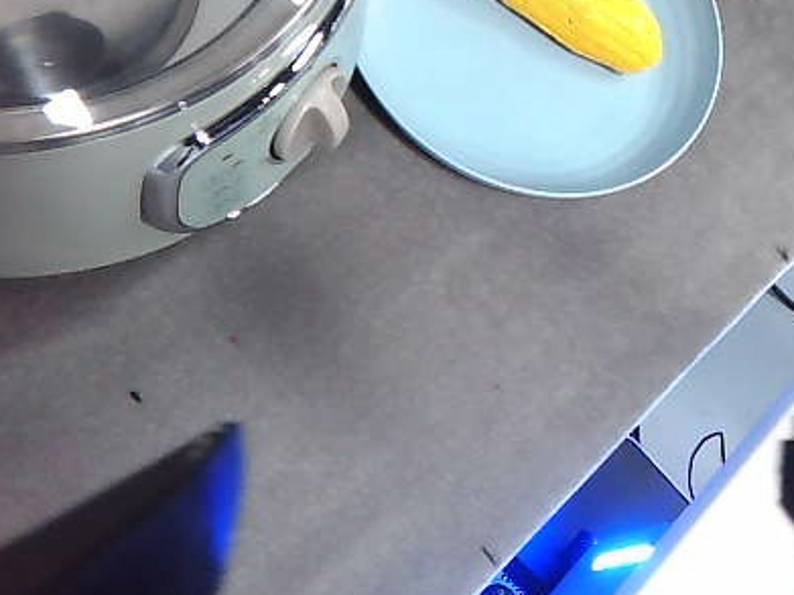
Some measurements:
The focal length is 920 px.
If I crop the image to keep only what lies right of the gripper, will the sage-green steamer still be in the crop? No.
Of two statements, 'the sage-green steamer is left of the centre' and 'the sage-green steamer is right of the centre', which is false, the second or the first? The second.
